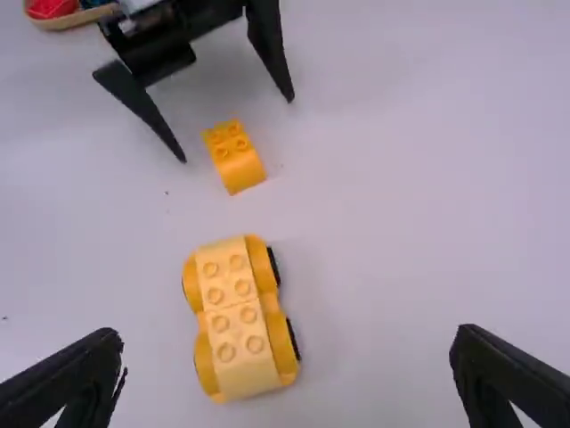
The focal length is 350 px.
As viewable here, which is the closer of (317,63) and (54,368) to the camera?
(54,368)

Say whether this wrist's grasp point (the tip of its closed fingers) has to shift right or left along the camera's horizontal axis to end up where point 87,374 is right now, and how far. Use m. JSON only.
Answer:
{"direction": "left", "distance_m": 0.047}

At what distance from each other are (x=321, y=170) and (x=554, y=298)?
18.0 centimetres

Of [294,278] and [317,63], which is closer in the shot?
[294,278]

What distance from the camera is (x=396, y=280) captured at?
0.24m

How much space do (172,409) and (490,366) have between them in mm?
199

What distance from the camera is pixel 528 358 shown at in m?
0.07

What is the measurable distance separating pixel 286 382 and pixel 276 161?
0.535 feet

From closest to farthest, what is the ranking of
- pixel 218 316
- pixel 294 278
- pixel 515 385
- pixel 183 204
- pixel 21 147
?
1. pixel 515 385
2. pixel 218 316
3. pixel 294 278
4. pixel 183 204
5. pixel 21 147

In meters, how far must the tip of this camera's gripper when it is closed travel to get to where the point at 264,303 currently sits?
0.12

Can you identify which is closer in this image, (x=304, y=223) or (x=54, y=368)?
(x=54, y=368)

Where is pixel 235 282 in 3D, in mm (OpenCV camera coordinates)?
(-29, 37, 202)

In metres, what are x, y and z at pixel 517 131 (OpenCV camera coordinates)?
(0.187, -0.070, 0.280)

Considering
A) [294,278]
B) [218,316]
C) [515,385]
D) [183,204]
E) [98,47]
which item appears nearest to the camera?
[515,385]

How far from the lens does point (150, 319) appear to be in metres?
0.24

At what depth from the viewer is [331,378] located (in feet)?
0.71

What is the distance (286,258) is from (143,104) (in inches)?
5.70

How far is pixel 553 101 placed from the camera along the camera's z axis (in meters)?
0.29

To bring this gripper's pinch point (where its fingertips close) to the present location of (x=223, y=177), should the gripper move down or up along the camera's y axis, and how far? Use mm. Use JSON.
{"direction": "up", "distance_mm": 65}

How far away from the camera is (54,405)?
70 mm

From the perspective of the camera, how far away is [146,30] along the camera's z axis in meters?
0.23

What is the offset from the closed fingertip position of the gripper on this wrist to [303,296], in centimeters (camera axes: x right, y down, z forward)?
(1.1, 1.8, 14.3)

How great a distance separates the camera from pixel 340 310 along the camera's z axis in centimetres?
23.2

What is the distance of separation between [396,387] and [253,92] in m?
0.26

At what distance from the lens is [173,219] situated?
0.27 metres

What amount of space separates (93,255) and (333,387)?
19.5 cm

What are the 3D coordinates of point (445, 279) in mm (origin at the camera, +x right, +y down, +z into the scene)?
(108, 41, 235)
